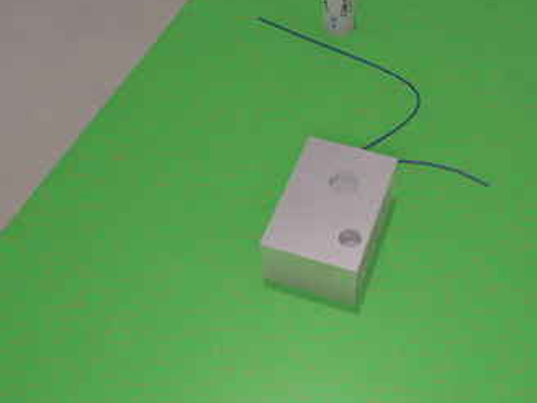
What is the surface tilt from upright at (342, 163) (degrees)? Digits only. 89
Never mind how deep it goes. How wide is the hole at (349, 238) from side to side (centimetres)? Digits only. 2.3
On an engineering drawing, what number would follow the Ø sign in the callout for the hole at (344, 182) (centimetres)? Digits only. 3.3
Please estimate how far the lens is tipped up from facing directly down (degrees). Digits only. 37
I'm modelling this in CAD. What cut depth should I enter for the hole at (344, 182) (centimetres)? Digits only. 1.3
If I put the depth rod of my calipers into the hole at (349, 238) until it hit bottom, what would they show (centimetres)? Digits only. 1.8
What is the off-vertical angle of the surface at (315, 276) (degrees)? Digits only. 0
